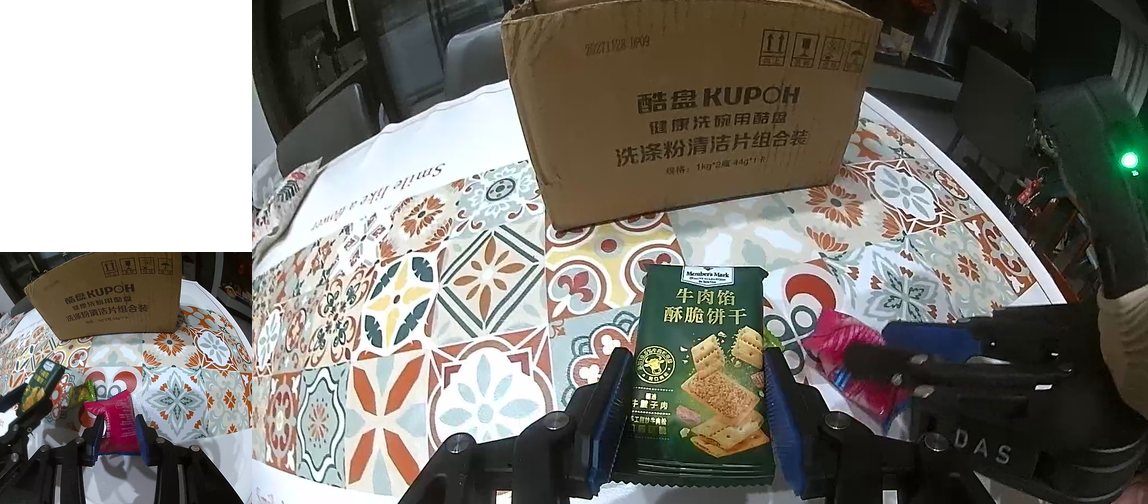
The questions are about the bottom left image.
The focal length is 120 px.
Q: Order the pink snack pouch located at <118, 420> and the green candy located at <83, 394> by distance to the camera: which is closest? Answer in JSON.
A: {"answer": "pink snack pouch"}
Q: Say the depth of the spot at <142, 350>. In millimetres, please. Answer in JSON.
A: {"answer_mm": 185}
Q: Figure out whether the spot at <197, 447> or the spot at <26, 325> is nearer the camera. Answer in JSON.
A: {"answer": "spot at <197, 447>"}
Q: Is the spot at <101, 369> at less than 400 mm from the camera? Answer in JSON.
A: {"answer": true}
